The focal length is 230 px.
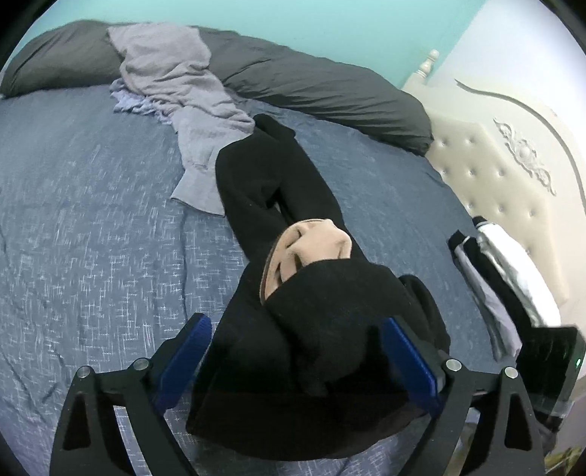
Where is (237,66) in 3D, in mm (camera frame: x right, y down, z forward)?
(-160, -494, 518)

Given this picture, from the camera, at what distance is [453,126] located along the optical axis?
2.491 ft

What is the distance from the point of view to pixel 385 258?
1.292ft

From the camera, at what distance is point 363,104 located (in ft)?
2.274

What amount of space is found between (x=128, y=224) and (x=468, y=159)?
3.572 ft

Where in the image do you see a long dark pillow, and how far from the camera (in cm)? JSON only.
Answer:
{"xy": [315, 83], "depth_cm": 62.2}

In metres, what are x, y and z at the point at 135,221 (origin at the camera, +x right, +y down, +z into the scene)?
(-0.192, -0.023, 0.235)

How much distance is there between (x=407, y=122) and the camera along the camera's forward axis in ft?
2.491

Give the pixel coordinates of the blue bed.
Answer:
(89,226)

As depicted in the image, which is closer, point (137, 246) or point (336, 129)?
point (137, 246)

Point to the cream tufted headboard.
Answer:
[503, 173]

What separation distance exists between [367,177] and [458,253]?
1.043ft

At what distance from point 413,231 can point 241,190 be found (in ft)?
1.351

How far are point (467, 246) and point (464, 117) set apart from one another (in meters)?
0.676

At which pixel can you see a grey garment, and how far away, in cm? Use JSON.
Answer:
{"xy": [183, 90], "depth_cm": 41.0}

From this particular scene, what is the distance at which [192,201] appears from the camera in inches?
11.41

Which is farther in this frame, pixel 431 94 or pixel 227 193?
pixel 431 94

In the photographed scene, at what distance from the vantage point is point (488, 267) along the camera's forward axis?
0.411m

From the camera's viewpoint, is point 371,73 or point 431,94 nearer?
point 371,73

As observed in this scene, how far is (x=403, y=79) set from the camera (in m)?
0.939

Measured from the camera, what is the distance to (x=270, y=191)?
308 millimetres
